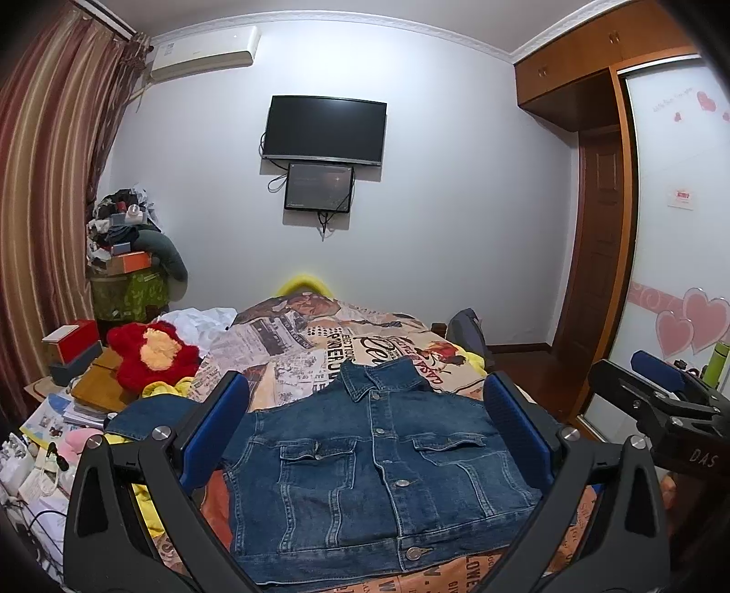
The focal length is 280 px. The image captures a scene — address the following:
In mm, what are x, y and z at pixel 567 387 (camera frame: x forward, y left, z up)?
(1630, -1518, -705)

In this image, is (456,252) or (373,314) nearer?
(373,314)

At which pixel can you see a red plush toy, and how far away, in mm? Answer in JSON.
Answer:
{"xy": [150, 354], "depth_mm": 580}

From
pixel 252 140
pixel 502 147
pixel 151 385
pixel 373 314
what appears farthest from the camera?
pixel 502 147

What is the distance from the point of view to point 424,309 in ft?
6.51

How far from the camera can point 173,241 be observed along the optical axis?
1609 mm

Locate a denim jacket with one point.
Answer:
(378, 475)

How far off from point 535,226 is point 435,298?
1050mm

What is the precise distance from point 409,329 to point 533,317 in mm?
1723

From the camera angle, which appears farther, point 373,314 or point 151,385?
point 373,314

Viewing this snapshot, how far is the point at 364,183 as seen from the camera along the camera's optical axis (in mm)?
1704

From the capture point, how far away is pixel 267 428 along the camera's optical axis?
0.48 metres

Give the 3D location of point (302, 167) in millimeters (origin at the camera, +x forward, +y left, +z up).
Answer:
(1559, 385, 767)

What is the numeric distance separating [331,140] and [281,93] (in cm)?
53.2

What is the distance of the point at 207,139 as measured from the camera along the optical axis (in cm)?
147.4

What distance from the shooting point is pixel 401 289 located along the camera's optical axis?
6.303 ft

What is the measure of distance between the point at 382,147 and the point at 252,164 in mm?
840

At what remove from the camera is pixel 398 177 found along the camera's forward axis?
67.66 inches

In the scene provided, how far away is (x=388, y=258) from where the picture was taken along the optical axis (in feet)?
6.08
